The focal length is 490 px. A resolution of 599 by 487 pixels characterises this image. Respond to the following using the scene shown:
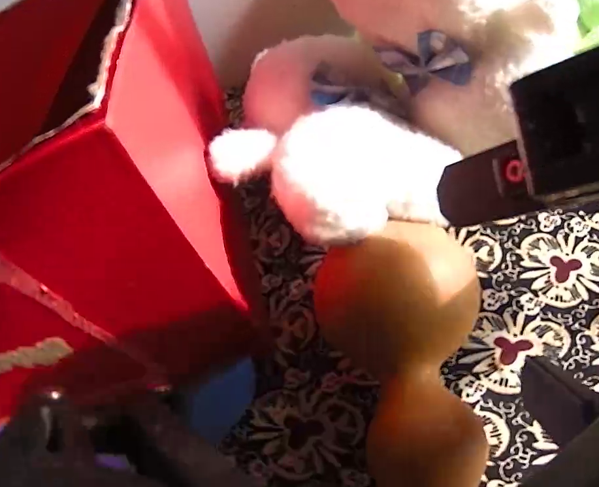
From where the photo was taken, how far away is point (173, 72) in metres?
0.182

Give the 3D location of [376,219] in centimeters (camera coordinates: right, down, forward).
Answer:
(2.5, -0.8, 15.9)

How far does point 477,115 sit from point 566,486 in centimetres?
13.4

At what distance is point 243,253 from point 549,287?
0.134 metres

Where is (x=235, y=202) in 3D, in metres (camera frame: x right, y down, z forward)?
(-0.031, -0.020, 0.236)

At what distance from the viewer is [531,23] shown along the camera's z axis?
14.4cm

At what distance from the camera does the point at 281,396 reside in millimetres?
191

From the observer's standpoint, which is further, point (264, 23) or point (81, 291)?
point (264, 23)

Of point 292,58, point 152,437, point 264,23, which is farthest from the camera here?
point 264,23

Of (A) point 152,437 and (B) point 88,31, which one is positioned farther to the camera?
(B) point 88,31

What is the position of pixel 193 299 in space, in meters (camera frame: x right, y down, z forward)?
(-0.036, 0.019, 0.163)

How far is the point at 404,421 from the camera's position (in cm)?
13.9

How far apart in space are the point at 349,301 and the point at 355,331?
0.010m

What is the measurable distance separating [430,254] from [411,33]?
82 mm

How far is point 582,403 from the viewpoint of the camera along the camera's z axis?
0.291 ft

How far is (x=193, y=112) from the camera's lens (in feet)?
0.655

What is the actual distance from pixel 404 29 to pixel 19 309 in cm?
16.8

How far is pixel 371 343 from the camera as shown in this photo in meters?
0.155

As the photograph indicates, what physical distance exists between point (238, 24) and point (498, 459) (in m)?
0.297

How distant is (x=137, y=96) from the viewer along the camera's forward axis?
0.428 ft

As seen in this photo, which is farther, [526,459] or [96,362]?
[96,362]

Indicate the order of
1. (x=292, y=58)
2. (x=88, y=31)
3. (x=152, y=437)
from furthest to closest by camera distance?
(x=88, y=31) → (x=292, y=58) → (x=152, y=437)

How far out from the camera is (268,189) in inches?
10.20
